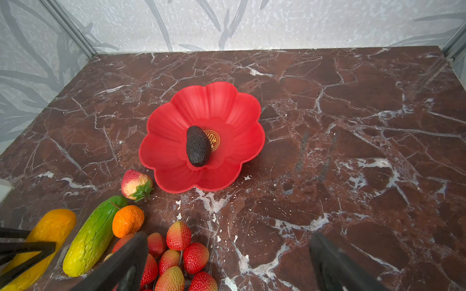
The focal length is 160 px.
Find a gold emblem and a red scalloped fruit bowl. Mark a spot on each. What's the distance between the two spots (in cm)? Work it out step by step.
Gold emblem: pixel (216, 141), depth ≈ 36.5 cm
Red scalloped fruit bowl: pixel (224, 111), depth ≈ 39.2 cm
Difference across the image ≈ 7.1 cm
Depth difference = 39.2 - 36.5 = 2.7 cm
Distance = sqrt(difference across the image^2 + depth difference^2) = sqrt(7.1^2 + 2.7^2) = 7.6 cm
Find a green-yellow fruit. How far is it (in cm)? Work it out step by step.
Location: (91, 241)
Edge pixels: (81, 227), (108, 244)
Size in pixels = sqrt((108 - 81)^2 + (244 - 227)^2) = 32 px
Physical size ≈ 5.0 cm
Distance from the camera = focal length * physical size / size in pixels = 160 * 5.0 / 32 = 25.0 cm
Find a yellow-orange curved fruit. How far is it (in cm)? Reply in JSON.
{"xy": [55, 224], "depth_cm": 26.1}
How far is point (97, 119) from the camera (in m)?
0.475
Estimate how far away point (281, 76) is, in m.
0.438
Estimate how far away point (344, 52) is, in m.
0.444
